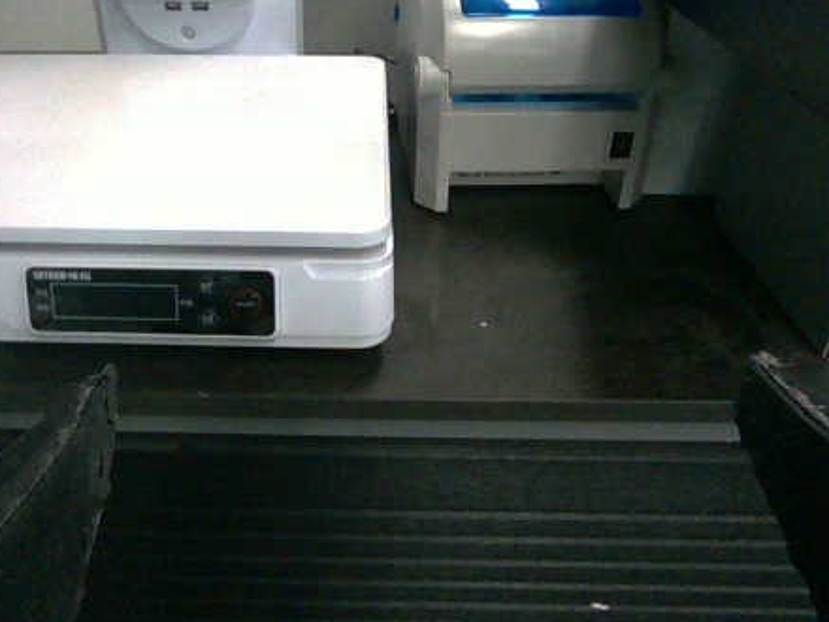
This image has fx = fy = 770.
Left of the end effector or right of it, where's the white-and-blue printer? right
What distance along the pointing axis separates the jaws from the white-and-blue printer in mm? 429 millimeters
